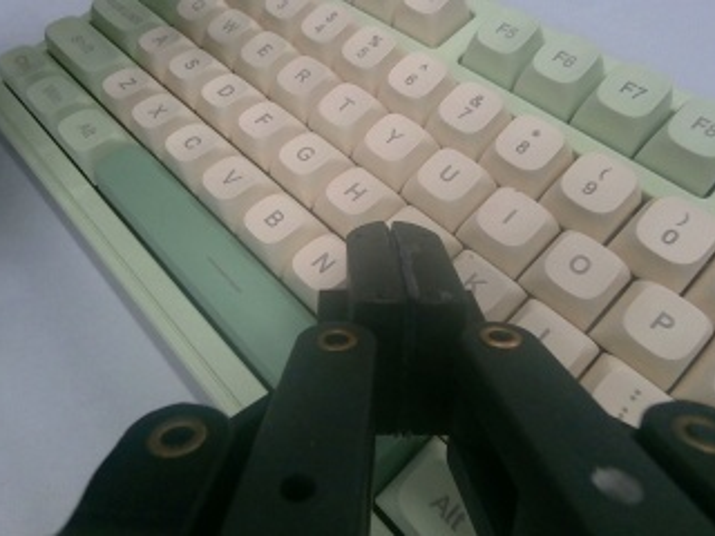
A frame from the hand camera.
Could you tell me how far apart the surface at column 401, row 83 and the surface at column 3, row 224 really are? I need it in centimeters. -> Roughly 14 cm in a straight line.
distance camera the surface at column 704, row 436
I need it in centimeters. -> The surface at column 704, row 436 sits about 6 cm away.
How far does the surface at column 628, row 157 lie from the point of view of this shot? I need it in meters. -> Around 0.12 m.
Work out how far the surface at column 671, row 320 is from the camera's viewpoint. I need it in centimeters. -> Maybe 10 cm.
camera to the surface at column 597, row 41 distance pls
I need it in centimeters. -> About 19 cm.
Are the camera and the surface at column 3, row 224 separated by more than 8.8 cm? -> Yes.
